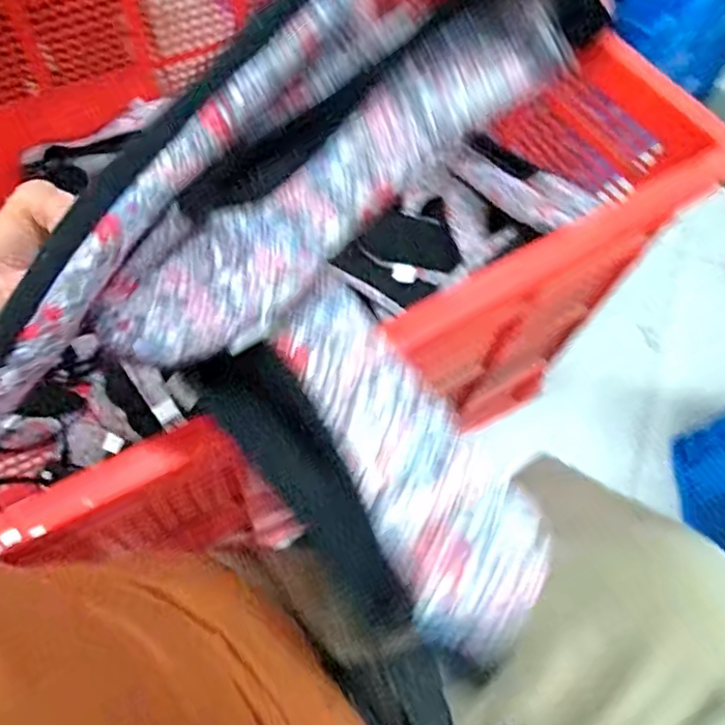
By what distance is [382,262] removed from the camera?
2.510ft

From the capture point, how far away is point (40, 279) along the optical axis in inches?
9.39

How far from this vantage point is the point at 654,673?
356 mm

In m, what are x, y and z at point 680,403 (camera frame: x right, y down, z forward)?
(0.501, 0.060, 1.038)

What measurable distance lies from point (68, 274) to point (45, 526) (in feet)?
0.657

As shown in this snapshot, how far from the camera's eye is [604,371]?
3.382 feet

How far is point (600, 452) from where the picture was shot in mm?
1000

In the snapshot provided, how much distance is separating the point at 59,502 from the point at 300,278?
0.736ft

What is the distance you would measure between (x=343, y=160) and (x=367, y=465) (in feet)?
0.429

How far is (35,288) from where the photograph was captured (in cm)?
23.9

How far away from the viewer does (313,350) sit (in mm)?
293

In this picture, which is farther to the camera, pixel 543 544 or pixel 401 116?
pixel 543 544

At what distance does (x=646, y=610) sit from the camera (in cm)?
35.6

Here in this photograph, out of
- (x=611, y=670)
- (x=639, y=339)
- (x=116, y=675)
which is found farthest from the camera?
(x=639, y=339)

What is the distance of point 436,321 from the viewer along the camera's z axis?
1.489 ft

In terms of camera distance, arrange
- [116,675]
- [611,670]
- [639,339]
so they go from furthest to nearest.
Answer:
[639,339]
[611,670]
[116,675]

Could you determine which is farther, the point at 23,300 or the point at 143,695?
the point at 143,695

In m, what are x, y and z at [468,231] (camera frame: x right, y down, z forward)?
(0.132, -0.168, 0.790)

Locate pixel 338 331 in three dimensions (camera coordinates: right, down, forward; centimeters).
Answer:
(-1.2, -1.5, 29.1)

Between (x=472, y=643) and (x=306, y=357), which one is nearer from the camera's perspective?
(x=472, y=643)

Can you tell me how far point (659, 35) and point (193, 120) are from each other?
80.7cm

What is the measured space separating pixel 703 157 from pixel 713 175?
2.0 cm

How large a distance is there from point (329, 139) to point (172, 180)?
6.7 cm
